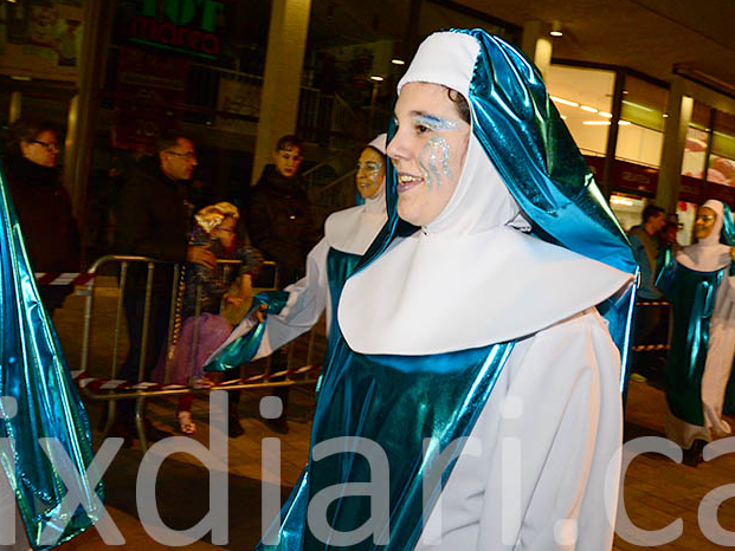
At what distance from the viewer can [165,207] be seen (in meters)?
5.59

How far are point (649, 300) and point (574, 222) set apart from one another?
8.25 m

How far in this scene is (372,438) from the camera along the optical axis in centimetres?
186

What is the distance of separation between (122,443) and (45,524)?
91.5 inches

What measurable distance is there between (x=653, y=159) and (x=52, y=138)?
16.2 m

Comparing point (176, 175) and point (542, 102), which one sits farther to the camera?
point (176, 175)

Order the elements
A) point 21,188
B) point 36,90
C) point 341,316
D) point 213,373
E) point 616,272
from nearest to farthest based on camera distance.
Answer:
point 616,272
point 341,316
point 21,188
point 213,373
point 36,90

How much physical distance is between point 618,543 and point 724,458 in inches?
111

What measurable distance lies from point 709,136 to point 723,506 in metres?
16.2

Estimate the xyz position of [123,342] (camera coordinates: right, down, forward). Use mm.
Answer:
(-2579, 706, 8373)

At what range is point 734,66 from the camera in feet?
55.0

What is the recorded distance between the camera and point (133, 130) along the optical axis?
1047cm

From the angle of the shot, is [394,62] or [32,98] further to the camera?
[394,62]

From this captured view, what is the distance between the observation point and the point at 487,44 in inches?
68.5

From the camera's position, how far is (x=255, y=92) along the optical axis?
11576mm

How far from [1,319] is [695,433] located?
587 centimetres

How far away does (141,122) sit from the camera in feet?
34.7

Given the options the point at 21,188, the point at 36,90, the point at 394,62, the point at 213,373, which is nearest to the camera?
the point at 21,188

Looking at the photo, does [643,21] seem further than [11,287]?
Yes

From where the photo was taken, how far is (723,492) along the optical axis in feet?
20.9

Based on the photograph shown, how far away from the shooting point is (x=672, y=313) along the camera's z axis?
7.40 metres

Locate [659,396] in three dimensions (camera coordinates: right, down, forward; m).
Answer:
(3.54, 1.47, 9.69)

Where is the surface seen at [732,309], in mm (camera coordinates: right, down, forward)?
(3249, 299, 7130)
